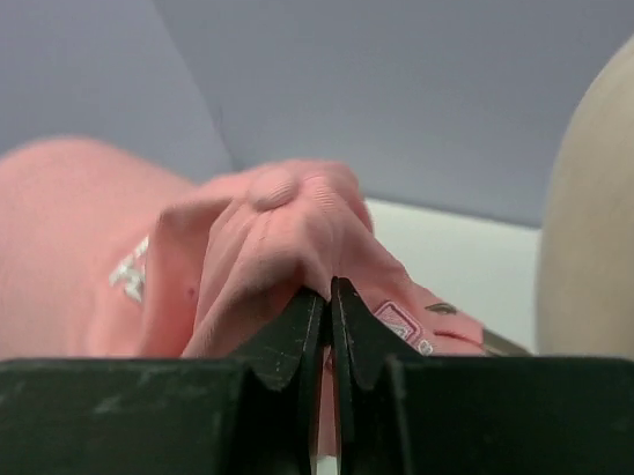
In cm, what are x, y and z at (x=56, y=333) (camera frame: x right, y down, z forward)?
(-10.1, 3.7, 17.9)

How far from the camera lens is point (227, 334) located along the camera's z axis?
0.404 ft

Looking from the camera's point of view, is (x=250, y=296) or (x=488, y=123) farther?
(x=488, y=123)

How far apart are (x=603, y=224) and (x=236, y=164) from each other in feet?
2.91

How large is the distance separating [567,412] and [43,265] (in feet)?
0.68

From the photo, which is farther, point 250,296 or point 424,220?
point 424,220

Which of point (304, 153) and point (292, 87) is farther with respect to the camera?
point (304, 153)

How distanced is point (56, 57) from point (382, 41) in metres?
0.47

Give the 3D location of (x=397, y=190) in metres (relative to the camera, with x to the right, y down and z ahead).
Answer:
(0.138, -0.082, 0.778)

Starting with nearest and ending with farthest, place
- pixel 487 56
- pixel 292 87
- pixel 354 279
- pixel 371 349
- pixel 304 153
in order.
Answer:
pixel 371 349 < pixel 354 279 < pixel 487 56 < pixel 292 87 < pixel 304 153

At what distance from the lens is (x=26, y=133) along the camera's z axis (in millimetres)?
639

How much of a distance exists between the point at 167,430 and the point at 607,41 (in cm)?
56.0

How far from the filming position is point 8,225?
0.20m

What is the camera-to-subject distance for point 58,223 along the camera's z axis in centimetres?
19.7

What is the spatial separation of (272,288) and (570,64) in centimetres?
50.8

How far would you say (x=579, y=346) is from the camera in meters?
0.18

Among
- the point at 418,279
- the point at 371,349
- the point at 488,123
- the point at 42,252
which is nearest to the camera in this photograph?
the point at 371,349

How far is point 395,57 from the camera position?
1.947 feet

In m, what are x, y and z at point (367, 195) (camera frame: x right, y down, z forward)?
(0.092, -0.077, 0.832)

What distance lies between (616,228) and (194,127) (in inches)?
32.42

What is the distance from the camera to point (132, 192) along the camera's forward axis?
0.21 meters

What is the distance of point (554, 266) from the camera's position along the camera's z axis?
19.1 cm

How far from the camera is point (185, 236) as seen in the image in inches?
6.25
